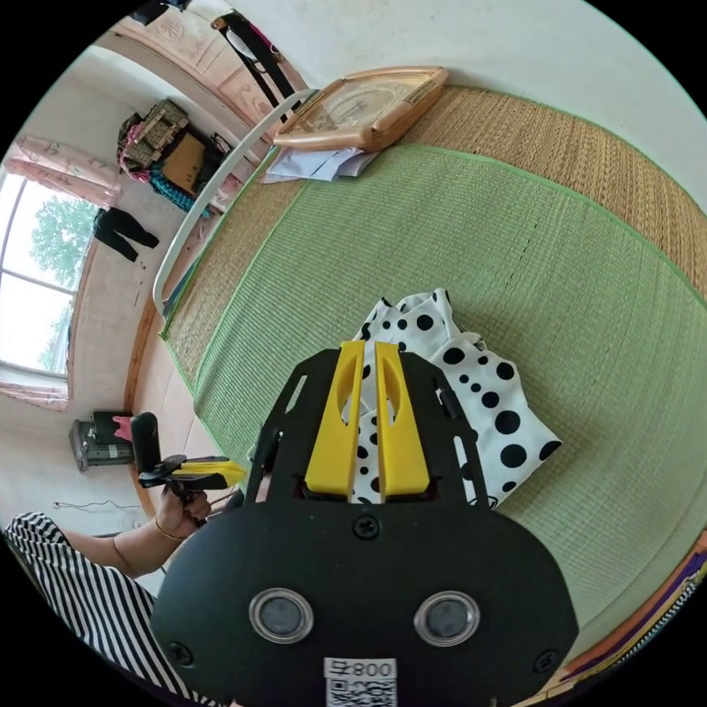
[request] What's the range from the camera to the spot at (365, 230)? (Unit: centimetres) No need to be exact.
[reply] It's about 29 cm away.
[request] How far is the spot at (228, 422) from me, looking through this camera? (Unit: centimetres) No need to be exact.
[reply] The camera is 35 cm from the spot at (228, 422).
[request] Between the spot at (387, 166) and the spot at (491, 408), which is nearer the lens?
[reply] The spot at (491, 408) is closest.
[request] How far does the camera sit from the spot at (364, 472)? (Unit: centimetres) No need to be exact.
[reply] Depth: 23 cm.
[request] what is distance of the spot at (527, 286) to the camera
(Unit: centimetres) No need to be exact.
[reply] It's roughly 19 cm from the lens.
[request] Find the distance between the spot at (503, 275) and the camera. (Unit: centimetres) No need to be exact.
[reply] 20 cm from the camera.
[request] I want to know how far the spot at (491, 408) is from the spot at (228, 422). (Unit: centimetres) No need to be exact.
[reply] About 39 cm apart.
